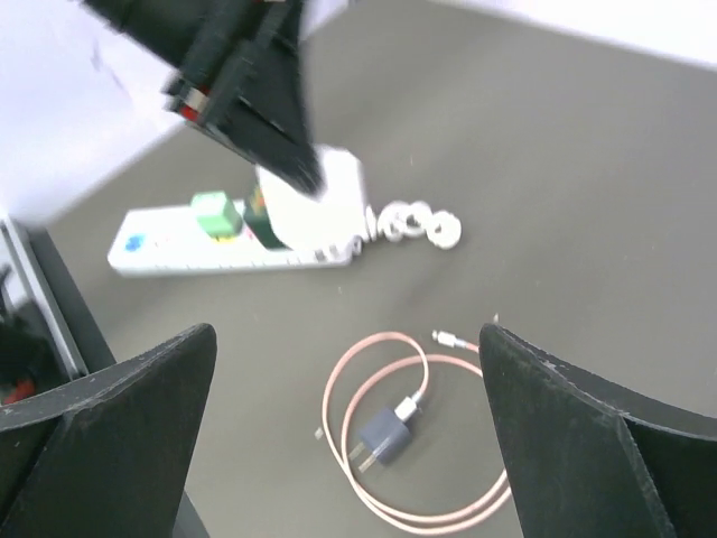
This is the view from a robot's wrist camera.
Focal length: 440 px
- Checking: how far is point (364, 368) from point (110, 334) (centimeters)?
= 30.8
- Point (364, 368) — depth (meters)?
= 0.400
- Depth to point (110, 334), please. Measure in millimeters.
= 501
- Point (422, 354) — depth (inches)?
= 15.0
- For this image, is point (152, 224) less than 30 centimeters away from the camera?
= no
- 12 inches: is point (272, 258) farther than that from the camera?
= yes
